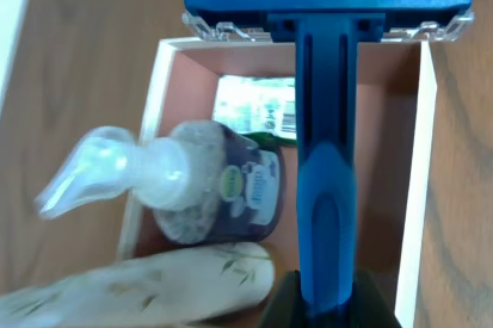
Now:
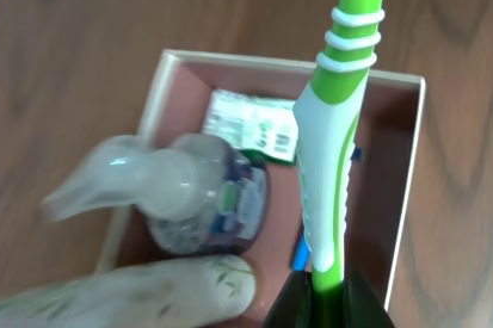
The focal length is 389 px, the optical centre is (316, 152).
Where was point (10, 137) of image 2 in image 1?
[47, 147]
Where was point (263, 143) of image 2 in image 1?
[271, 125]
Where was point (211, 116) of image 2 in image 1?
[220, 102]
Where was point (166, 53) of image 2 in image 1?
[163, 43]
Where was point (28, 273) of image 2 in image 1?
[74, 272]
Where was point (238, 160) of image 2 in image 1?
[243, 144]
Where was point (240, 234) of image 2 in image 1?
[253, 220]
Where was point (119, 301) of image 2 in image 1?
[100, 295]
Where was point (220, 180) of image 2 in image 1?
[219, 167]
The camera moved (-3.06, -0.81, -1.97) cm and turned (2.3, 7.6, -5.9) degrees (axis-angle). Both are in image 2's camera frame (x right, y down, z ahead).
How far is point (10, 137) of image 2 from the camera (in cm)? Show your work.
Match in image 1: (47, 147)
Lens distortion: too large to triangulate
Depth by eye ≈ 42.0 cm
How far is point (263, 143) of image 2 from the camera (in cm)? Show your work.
Match in image 1: (271, 125)
Lens distortion: small
Without the rotation = (271, 125) rotated by (-2.3, -7.6, 5.9) degrees = (220, 133)
Shift in x = 220 - 263 = -43 px
Pixels from centre = 220 - 316 = -96 px
Depth = (focal length · move right - pixels from centre · move ahead) / shift = (389 · (-3.06) - (-96) · (-1.97)) / (-43) = (-1190.34 - 189.12) / (-43) = -1379.46 / (-43) = 32.1 cm
